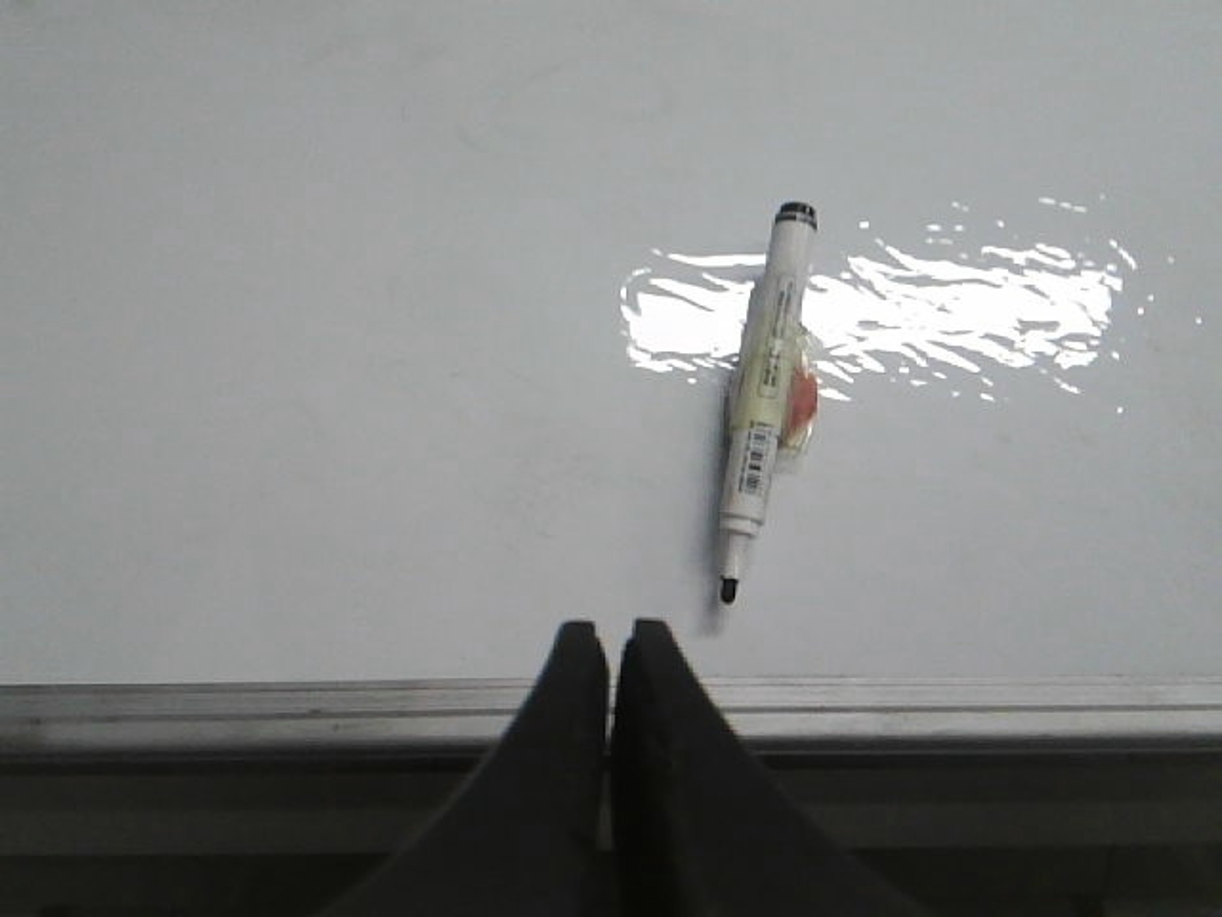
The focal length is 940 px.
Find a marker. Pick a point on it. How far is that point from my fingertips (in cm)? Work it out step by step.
Where the fingertips would meet: pixel (609, 687), depth ~ 11.6 cm
Marker: pixel (774, 314), depth ~ 31.4 cm
Ahead = object depth - fingertip depth = 31.4 - 11.6 = 19.8 cm
Right of the fingertips ~ 5.4 cm
Down from the fingertips ~ -6.8 cm
Distance = sqrt(ahead**2 + right**2 + down**2) = sqrt(19.8**2 + 5.4**2 + (-6.8)**2) = 21.6 cm
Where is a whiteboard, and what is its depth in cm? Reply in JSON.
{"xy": [375, 281], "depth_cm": 34.0}
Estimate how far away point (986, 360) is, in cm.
34.2
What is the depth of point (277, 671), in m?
0.29
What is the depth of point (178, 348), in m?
0.33
